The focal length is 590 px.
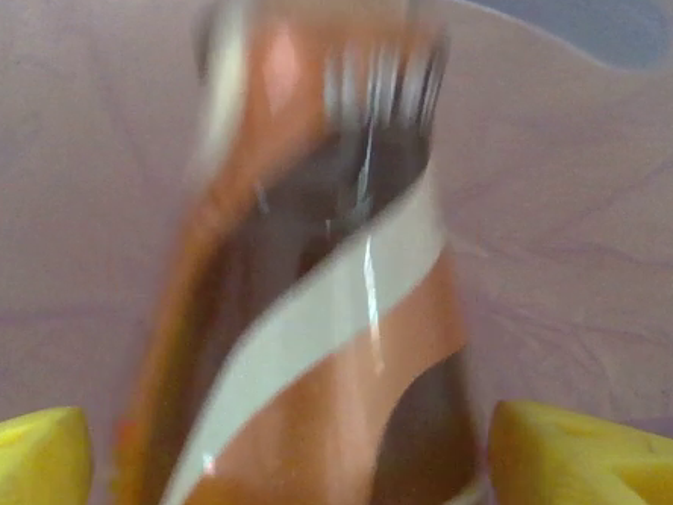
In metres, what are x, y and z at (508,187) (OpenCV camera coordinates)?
(0.072, -0.028, 0.253)

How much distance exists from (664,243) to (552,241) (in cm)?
5.2

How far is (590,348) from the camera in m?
0.258

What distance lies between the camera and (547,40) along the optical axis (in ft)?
0.635

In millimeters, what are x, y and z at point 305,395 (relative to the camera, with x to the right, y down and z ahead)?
(-4, 17, 72)

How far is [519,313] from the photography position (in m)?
0.293

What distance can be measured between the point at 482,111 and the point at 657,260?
0.262 ft

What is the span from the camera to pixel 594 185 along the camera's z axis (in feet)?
0.731

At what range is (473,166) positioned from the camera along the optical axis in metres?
0.256

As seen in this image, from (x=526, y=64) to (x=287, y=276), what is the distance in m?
0.164

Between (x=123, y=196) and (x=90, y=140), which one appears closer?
(x=90, y=140)

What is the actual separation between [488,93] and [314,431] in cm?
18.0

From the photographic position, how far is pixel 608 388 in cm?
25.0

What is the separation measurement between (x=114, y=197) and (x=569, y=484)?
190 millimetres

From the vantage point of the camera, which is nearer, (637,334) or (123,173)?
(123,173)

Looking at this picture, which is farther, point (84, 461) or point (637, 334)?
point (637, 334)

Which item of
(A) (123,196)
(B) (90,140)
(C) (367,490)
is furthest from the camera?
(A) (123,196)

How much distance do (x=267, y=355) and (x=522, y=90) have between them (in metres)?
0.174

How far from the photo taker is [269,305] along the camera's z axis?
0.074 metres

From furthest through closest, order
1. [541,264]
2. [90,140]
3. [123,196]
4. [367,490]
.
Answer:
1. [541,264]
2. [123,196]
3. [90,140]
4. [367,490]

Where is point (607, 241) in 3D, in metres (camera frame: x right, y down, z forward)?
(0.101, -0.004, 0.231)

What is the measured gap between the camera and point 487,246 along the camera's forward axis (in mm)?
290

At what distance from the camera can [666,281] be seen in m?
0.213
